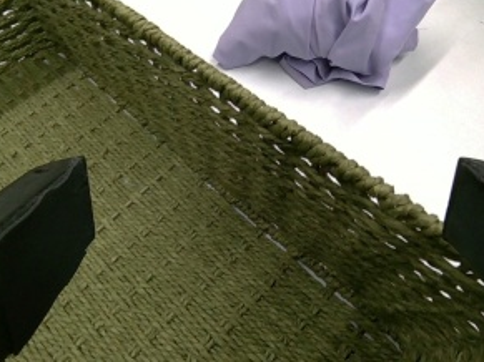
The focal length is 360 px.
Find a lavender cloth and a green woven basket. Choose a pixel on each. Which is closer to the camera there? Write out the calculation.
Lavender cloth: pixel (330, 17), depth ≈ 25.4 cm
Green woven basket: pixel (263, 258), depth ≈ 22.6 cm
Compare the depths: 22.6 < 25.4
Answer: green woven basket
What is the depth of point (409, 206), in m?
0.12
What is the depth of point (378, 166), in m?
0.26
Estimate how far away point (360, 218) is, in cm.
13.8
